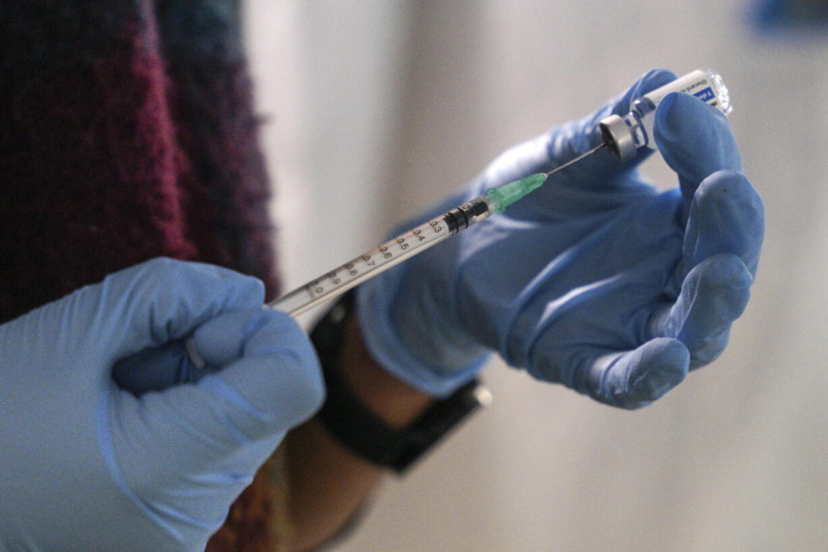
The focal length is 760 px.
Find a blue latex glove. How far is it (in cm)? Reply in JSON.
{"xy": [583, 266], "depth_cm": 23.8}
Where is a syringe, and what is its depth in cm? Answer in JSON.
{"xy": [496, 198], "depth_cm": 21.9}
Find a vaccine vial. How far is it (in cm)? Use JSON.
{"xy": [645, 112], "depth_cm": 20.6}
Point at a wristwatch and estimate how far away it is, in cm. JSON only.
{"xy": [365, 419], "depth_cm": 29.7}
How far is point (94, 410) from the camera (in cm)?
18.0
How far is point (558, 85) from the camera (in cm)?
36.9
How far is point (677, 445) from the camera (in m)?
0.318
